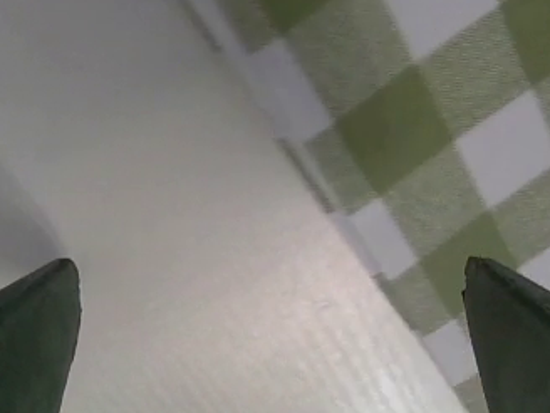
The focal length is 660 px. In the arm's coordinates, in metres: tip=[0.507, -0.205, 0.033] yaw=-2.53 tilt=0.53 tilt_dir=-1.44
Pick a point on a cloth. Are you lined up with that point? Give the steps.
Cloth: pixel (500, 10)
Where the gripper would land: (254, 243)
Gap right in the image ≈ 0.061 m
Gap up in the image ≈ 0.054 m
Image right, in the arm's axes = (cos(yaw), sin(yaw)) = (cos(-2.53), sin(-2.53)) = (-0.819, -0.574)
Image up, in the arm's axes = (-sin(yaw), cos(yaw)) = (0.574, -0.819)
Move = gap right × image right + gap up × image up = 0.061 × (-0.819, -0.574) + 0.054 × (0.574, -0.819) = (-0.019, -0.079) m
New position = tip + move = (0.507, -0.205) + (-0.019, -0.079) = (0.488, -0.284) m
Length of the move = √((-0.019)² + (-0.079)²) = 0.081 m
Lined up (within 0.02 m)? 0.081 ≥ 0.02, so no
